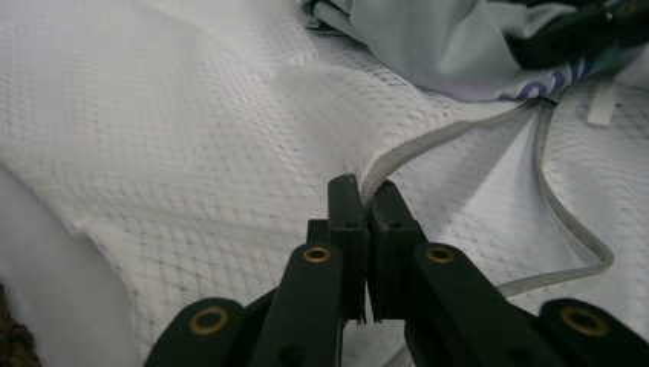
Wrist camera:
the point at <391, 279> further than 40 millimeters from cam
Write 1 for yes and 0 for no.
1
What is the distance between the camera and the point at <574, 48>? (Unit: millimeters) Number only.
152
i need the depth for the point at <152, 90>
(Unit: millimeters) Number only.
201
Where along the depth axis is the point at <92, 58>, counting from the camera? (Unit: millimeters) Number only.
216
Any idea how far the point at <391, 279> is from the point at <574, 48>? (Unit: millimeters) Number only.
152
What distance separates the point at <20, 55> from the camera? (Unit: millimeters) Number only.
216
